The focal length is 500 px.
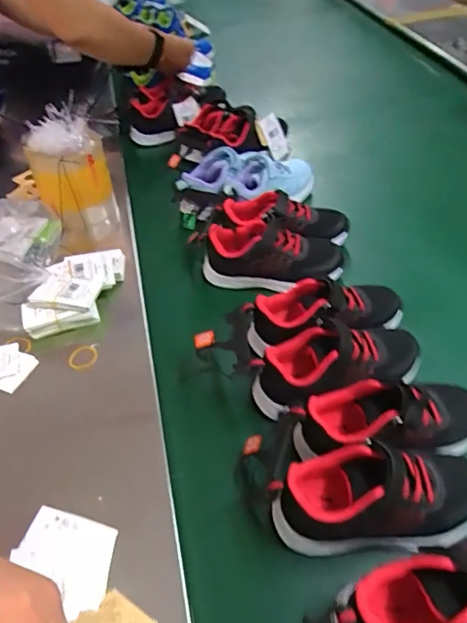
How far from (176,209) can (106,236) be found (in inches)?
5.01

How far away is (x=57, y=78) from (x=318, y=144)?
0.66 meters

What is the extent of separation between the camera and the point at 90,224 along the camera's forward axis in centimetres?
80.9

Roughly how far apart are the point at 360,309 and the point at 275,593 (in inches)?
12.47

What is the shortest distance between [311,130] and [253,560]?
840 mm

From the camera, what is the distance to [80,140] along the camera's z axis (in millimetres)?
714

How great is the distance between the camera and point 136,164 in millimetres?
1014

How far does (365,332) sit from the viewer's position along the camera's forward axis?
0.55 meters

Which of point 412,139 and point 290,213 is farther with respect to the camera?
point 412,139

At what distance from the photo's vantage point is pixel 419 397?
457mm

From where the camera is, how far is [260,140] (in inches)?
36.18

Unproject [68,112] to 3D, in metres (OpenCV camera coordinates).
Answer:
(-0.235, -0.283, 0.715)

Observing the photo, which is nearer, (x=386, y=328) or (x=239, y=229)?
(x=386, y=328)

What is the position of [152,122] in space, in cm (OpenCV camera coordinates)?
(-16.5, -38.6, 102.5)

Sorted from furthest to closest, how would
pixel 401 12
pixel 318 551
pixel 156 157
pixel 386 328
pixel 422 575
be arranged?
pixel 401 12
pixel 156 157
pixel 386 328
pixel 318 551
pixel 422 575

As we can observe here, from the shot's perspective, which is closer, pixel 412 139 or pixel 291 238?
pixel 291 238

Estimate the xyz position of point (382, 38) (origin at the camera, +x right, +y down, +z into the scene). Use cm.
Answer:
(42.8, -78.2, 145.0)

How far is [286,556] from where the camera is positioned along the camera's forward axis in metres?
0.44

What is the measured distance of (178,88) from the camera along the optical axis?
103.1 centimetres

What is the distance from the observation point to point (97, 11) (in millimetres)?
797

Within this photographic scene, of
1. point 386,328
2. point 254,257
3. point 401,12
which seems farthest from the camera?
point 401,12

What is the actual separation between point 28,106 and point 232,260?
90.8 centimetres

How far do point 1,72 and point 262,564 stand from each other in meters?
1.27
